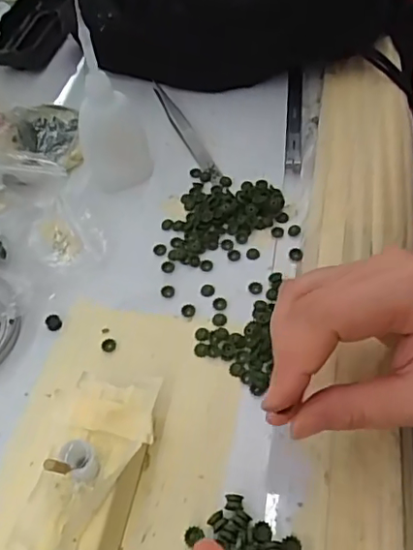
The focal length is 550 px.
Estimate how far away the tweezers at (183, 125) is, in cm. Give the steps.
Opposite edges: (154, 84), (216, 177)
Actual size across the line of sight ≈ 8.6 cm
Apparent size = √((216 − 154)² + (177 − 84)²) = 112 px
Distance from the camera = focal length × actual size / apparent size = 550 × 8.6 / 112 = 42.2 cm
